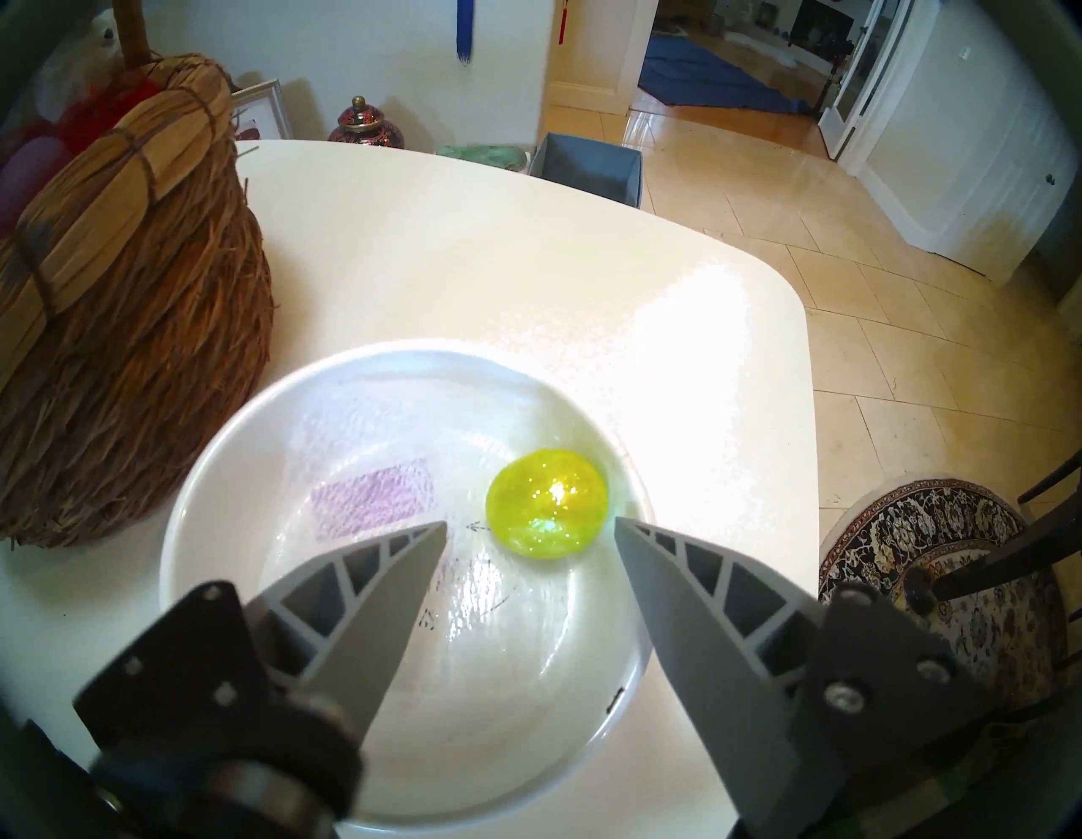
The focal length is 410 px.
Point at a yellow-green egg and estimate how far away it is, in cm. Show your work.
Pixel: (546, 505)
Edge pixels: (485, 504), (607, 504)
Size in pixels = 607 − 485 = 122 px
Real size ≈ 3.9 cm
Depth = focal length × real size / size in pixels = 410 × 3.9 / 122 = 13.1 cm
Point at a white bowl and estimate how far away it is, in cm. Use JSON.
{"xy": [527, 653], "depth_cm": 12.9}
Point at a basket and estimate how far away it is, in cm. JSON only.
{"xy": [137, 307], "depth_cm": 10.1}
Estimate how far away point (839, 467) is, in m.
1.121
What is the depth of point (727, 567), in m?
0.084
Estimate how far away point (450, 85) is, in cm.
110.2
